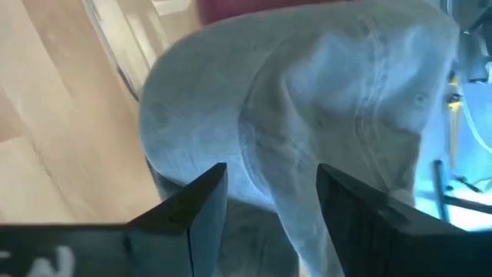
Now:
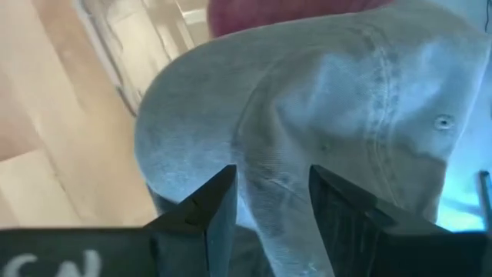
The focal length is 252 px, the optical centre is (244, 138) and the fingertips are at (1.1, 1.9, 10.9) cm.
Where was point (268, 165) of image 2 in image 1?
[281, 132]
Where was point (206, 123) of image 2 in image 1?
[214, 97]
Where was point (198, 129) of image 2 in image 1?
[206, 105]
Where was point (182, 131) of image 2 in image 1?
[189, 108]
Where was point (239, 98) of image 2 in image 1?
[245, 75]
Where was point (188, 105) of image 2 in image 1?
[192, 84]
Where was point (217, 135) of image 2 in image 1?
[223, 111]
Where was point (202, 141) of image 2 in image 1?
[209, 116]
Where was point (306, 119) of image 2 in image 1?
[309, 94]
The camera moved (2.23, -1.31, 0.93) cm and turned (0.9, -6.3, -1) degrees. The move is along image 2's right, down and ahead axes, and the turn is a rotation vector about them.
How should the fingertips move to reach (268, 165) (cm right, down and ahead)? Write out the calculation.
In image 1: (281, 132)
Lens distortion: small
With the camera's turn undone = (281, 132) rotated by (-0.9, 6.3, 1) degrees = (310, 137)
Shift in x = 310 - 268 = 42 px
Pixels from centre = 310 - 244 = 66 px
Depth = (focal length * move right - pixels from centre * move ahead) / shift = (252 * 2.23 - 66 * 0.93) / 42 = (561.96 - 61.38) / 42 = 500.58 / 42 = 11.9 cm
Right of the camera = (x - centre x) * depth / focal length = (268 - 244) * 11.9 / 252 = 1.1 cm
Down from the camera = (y - centre y) * depth / focal length = (165 - 138) * 11.9 / 252 = 1.3 cm
From the fingertips = (right, down, depth) - fingertips = (1.1, 1.3, 11.9) - (1.1, 1.9, 10.9) = (0.0, -0.6, 1.0) cm
Between the fingers? maybe
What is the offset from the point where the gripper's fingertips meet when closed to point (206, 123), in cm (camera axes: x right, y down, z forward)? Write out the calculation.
In image 1: (214, 97)
Lens distortion: small
With the camera's turn undone = (214, 97) rotated by (-0.9, 6.3, 1) degrees = (243, 101)
Shift in x = 243 - 206 = 37 px
Pixels from centre = 243 - 244 = -1 px
Depth = (focal length * move right - pixels from centre * move ahead) / shift = (252 * 2.23 - (-1) * 0.93) / 37 = (561.96 - (-0.93)) / 37 = 562.89 / 37 = 15.2 cm
Right of the camera = (x - centre x) * depth / focal length = (206 - 244) * 15.2 / 252 = -2.3 cm
Down from the camera = (y - centre y) * depth / focal length = (123 - 138) * 15.2 / 252 = -0.9 cm
From the fingertips = (right, down, depth) - fingertips = (-2.3, -0.9, 15.2) - (1.1, 1.9, 10.9) = (-3.4, -2.8, 4.3) cm
Between the fingers? no
